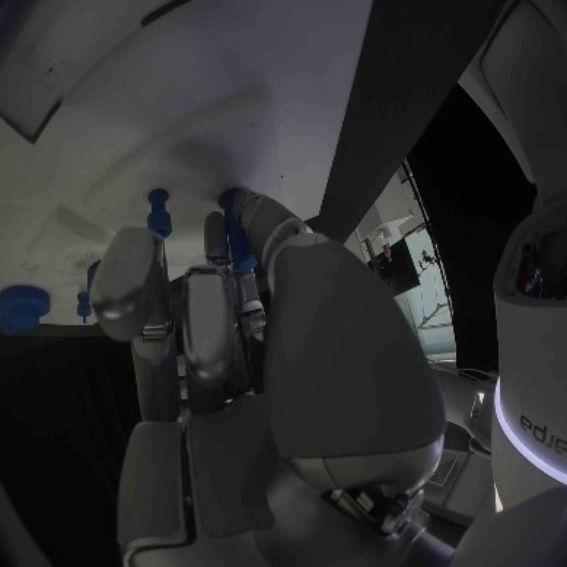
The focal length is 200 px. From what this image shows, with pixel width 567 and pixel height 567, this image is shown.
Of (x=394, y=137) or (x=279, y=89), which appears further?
(x=394, y=137)

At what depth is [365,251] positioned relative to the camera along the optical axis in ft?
5.472

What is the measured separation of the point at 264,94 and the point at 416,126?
145 mm

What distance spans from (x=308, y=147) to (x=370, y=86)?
51 mm

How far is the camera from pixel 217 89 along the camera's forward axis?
60 mm

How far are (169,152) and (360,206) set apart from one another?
0.258 m

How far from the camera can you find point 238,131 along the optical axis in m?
0.083

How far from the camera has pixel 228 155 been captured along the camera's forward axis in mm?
94

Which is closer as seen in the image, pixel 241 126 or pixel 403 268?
pixel 241 126

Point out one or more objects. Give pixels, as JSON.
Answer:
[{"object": "blue peg", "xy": [233, 210]}]

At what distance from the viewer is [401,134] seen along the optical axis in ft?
0.441

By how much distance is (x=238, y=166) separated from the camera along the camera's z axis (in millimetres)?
106

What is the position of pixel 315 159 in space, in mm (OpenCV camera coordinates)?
(23, -72, 130)

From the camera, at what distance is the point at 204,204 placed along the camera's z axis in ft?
0.405

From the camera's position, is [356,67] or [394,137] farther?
[394,137]

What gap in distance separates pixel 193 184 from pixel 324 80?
8.4 centimetres

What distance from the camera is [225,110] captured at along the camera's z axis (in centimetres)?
7.0

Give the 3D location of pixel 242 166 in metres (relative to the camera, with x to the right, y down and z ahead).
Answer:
(-0.024, -0.055, 0.107)
